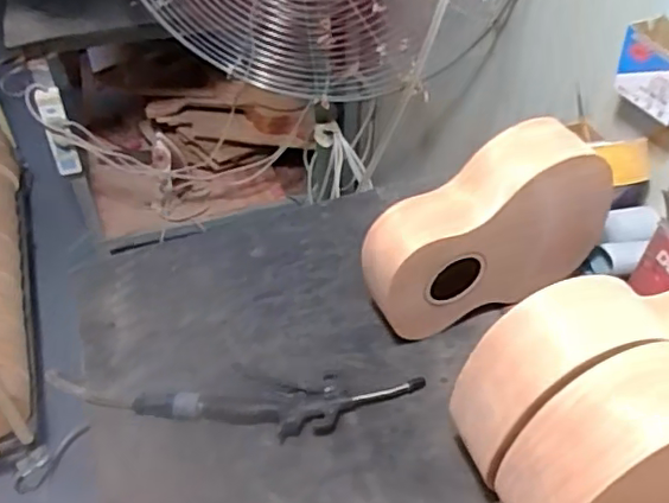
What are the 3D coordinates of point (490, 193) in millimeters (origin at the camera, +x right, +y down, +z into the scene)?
(166, -61, 703)

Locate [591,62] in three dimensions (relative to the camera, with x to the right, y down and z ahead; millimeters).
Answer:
(430, -317, 1109)

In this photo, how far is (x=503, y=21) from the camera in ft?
3.589

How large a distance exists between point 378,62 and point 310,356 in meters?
0.614

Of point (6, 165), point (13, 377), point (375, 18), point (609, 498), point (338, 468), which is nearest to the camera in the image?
point (609, 498)

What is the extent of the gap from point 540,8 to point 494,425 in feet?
2.429

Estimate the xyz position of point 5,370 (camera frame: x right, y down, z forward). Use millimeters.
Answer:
(-713, 258, 1433)

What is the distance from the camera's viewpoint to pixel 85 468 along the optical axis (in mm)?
1501

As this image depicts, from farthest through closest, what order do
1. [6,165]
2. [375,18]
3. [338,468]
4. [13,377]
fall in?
[6,165]
[13,377]
[375,18]
[338,468]

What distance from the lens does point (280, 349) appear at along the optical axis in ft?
2.649

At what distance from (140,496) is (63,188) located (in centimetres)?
170.4

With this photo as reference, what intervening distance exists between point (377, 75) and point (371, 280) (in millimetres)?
595

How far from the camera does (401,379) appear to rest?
2.497 ft

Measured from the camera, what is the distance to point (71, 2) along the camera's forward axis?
1455mm

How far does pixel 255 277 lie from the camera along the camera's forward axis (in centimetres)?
89.2

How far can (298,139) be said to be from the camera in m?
1.918

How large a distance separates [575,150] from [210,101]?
1.391 m

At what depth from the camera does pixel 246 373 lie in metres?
0.784

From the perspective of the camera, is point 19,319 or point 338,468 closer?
point 338,468

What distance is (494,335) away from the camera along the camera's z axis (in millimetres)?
576

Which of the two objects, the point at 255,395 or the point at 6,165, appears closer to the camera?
the point at 255,395

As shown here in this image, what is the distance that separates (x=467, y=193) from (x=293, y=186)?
4.589 ft

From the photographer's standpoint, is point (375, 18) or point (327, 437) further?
point (375, 18)
